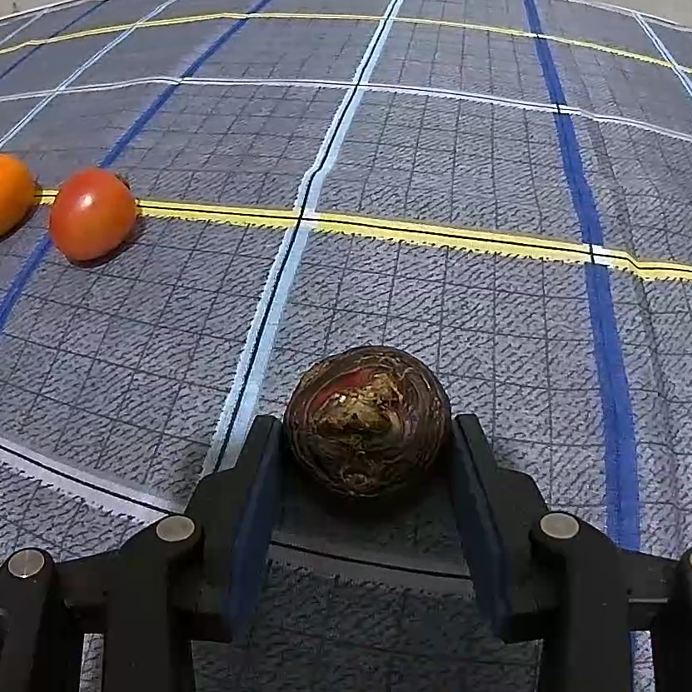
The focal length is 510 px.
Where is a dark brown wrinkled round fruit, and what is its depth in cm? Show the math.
Position in the image: (368, 411)
Opposite edges: (290, 441), (448, 404)
Apparent size = √((448 − 290)² + (441 − 404)²) = 162 px
Physical size ≈ 3.6 cm
Distance from the camera = focal length × physical size ÷ apparent size = 510 × 3.6 ÷ 162 = 11.3 cm
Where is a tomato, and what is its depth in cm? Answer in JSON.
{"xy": [91, 220], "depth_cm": 15.5}
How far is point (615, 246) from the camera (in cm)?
16.8
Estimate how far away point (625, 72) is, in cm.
26.6
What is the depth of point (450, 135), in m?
0.213
